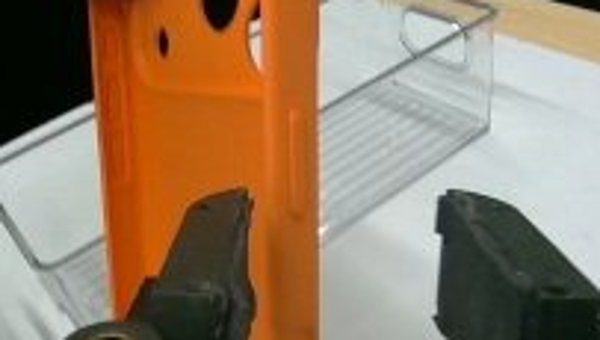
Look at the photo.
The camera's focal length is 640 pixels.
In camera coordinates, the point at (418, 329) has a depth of 27.1 centimetres.
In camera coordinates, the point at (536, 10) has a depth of 51.9 centimetres.
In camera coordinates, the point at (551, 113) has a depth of 37.6 centimetres.
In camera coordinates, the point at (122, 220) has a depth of 17.7 centimetres.
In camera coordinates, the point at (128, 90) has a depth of 17.0 centimetres.
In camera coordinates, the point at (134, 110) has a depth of 17.1 centimetres.
